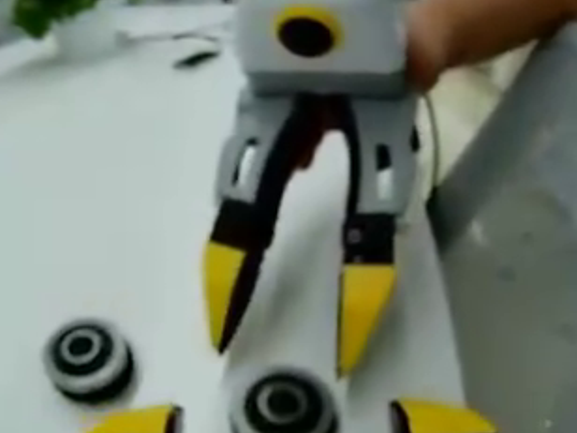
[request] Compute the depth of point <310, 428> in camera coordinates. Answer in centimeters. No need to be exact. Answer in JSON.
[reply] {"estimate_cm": 14}
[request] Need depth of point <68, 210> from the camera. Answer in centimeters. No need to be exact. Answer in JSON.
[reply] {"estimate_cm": 27}
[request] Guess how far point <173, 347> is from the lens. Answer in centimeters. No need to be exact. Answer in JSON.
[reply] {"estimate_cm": 18}
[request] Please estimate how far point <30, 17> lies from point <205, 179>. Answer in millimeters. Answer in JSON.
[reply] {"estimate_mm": 623}
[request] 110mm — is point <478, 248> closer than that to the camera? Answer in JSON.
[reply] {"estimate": false}
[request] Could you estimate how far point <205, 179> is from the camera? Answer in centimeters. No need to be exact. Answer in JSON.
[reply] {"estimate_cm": 32}
